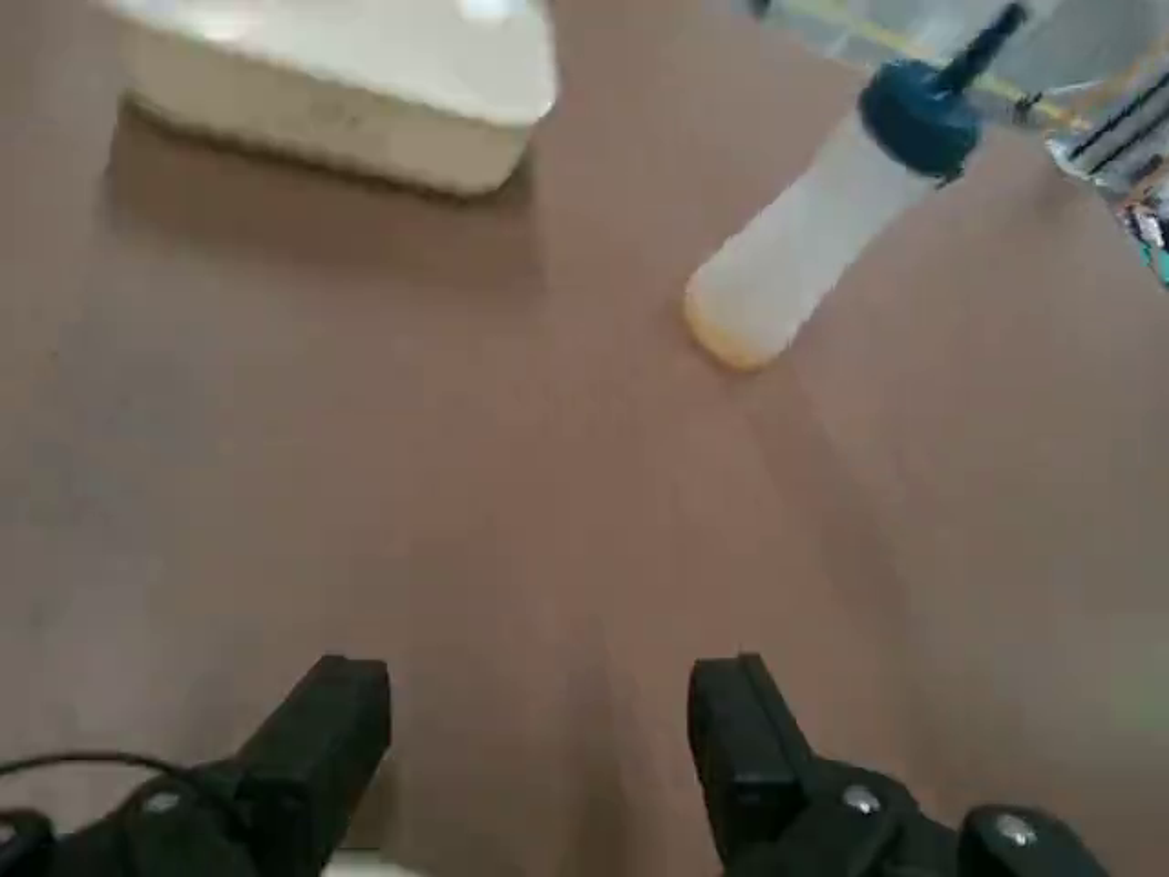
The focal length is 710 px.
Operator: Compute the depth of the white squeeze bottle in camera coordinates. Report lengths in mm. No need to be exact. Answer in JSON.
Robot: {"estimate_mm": 270}
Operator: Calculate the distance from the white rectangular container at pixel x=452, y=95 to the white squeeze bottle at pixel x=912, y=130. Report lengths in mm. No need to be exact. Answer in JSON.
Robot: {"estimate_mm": 196}
